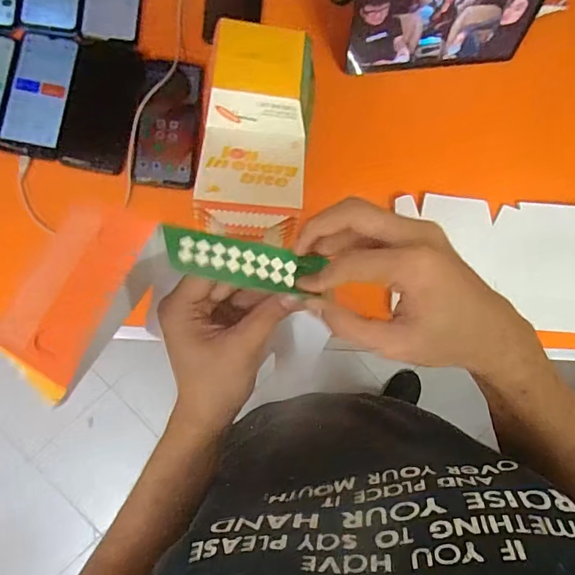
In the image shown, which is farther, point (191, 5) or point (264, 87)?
point (191, 5)

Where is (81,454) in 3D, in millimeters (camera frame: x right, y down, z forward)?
(-614, 505, 1481)

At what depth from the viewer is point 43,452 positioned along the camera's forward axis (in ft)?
4.817

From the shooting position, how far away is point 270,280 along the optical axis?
0.305 metres

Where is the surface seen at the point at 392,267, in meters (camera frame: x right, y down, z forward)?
(0.060, -0.011, 0.274)

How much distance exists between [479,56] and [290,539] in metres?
0.716

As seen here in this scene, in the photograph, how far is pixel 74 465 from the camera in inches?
58.18

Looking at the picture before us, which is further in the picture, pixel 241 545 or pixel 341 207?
pixel 341 207

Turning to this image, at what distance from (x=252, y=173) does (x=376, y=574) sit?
40.5 centimetres

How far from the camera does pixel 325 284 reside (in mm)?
294

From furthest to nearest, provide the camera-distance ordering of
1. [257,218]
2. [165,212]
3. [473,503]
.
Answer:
[165,212]
[257,218]
[473,503]

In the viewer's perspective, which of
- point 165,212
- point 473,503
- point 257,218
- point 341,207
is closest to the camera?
point 473,503

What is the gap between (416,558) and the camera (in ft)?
0.734

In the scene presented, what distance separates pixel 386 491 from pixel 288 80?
0.423 meters

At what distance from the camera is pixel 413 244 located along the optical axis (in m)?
0.269

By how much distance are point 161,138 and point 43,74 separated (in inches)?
6.67

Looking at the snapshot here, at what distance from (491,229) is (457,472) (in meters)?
0.484

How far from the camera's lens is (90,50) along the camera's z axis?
70.7 cm

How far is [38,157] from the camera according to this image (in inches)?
26.51

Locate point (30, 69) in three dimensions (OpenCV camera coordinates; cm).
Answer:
(-32.8, -27.8, 69.7)

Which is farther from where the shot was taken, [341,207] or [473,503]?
[341,207]

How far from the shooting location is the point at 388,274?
0.275 meters

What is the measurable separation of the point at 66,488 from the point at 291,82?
141.3 cm
